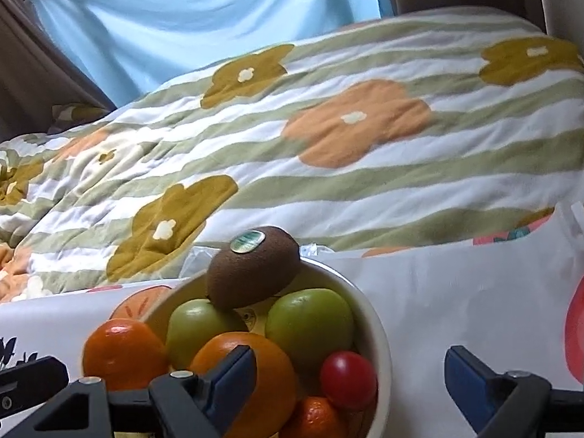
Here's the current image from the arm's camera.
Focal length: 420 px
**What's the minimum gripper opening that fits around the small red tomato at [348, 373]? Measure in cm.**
Maybe 3.1 cm.

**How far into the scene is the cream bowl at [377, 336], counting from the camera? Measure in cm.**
Estimated at 23.1 cm.

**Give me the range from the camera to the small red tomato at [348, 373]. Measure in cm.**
21.2 cm or so.

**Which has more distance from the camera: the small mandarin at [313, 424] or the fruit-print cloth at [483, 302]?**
The fruit-print cloth lies farther out.

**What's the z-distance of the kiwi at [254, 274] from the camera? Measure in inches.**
Roughly 9.8 in.

